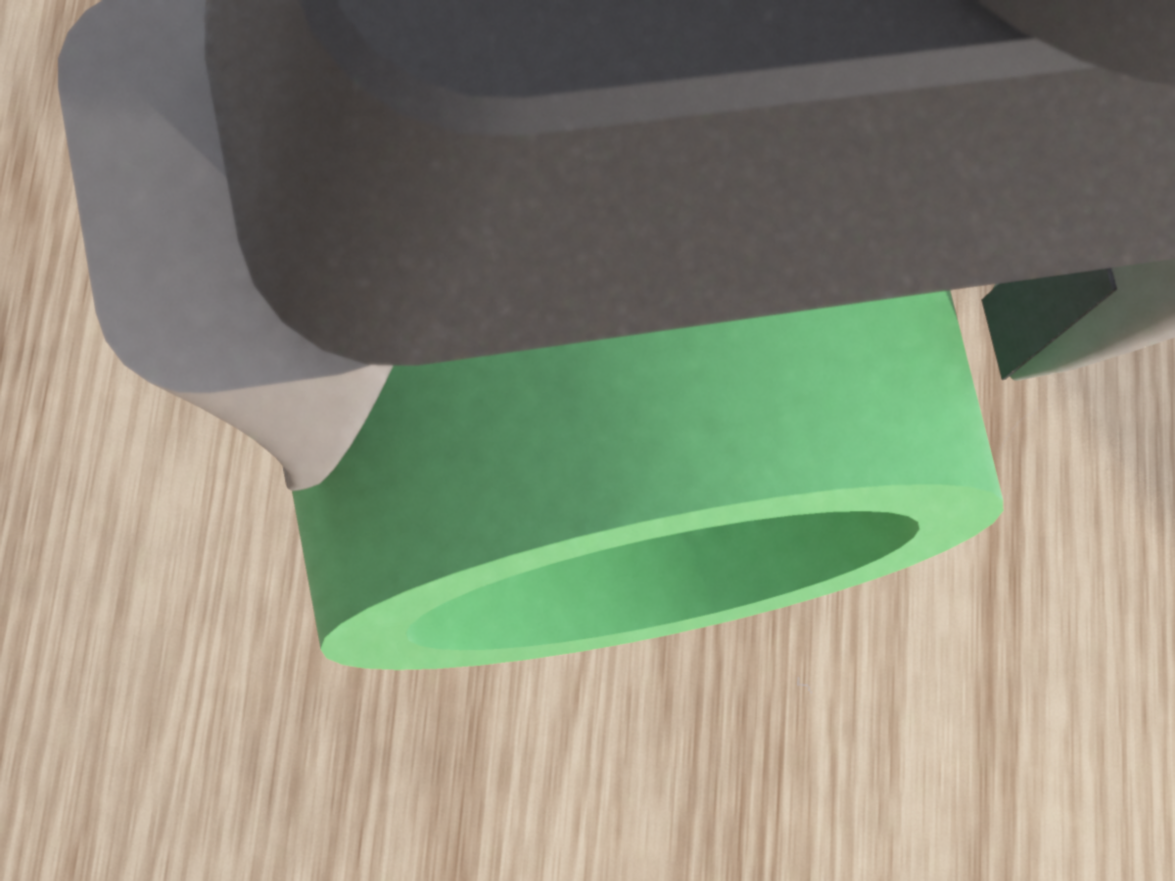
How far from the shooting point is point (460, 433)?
0.320 m

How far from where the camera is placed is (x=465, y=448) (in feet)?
1.048

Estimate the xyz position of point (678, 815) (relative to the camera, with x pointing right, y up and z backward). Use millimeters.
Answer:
(25, -104, -686)

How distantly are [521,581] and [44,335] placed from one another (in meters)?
0.368

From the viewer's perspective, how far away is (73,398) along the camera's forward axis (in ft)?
2.356

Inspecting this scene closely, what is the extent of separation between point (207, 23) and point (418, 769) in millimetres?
477

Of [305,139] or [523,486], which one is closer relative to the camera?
[305,139]

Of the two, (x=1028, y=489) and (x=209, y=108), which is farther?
(x=1028, y=489)

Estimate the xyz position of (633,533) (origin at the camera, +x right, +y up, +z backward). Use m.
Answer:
(0.006, -0.012, -0.317)

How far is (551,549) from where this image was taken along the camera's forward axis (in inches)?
12.45

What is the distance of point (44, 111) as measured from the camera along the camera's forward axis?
29.76 inches

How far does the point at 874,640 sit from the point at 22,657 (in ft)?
0.790

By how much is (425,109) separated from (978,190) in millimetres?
57

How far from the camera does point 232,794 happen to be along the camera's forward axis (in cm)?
67.5

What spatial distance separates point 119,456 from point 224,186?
0.490 m

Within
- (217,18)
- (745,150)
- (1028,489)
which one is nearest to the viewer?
(745,150)

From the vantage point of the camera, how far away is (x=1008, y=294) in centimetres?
35.0

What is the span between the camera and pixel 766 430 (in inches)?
12.42

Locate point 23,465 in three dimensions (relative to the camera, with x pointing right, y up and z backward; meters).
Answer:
(-0.161, -0.007, -0.708)

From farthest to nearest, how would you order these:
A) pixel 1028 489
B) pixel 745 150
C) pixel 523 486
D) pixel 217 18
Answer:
pixel 1028 489 > pixel 523 486 > pixel 217 18 > pixel 745 150

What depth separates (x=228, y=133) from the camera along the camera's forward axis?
0.219m

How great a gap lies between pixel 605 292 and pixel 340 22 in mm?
50

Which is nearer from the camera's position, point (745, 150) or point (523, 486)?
point (745, 150)
